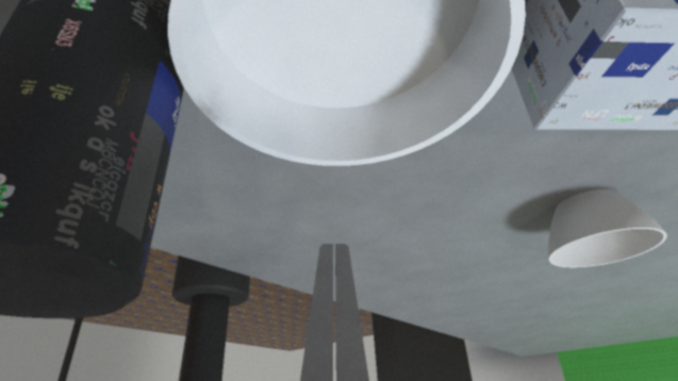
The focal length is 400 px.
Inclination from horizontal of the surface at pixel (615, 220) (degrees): 76
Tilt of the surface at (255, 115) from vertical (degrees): 3
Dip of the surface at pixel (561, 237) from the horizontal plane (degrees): 76
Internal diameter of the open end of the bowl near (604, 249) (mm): 81
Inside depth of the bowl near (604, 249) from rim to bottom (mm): 38
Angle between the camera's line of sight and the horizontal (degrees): 31
